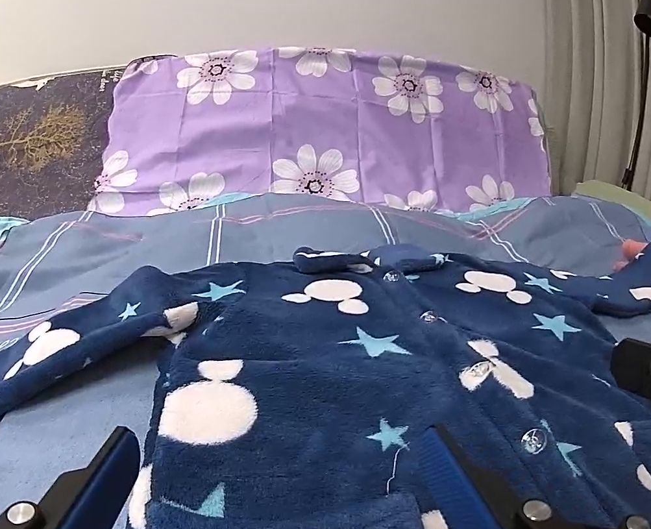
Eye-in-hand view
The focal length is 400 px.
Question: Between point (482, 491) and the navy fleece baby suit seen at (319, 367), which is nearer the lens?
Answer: point (482, 491)

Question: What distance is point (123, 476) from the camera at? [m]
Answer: 0.082 meters

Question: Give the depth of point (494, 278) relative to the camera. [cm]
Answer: 46.9 centimeters

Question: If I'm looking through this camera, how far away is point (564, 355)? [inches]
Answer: 12.5 inches

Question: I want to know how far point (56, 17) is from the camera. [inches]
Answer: 37.8 inches

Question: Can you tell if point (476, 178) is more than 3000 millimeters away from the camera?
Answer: no

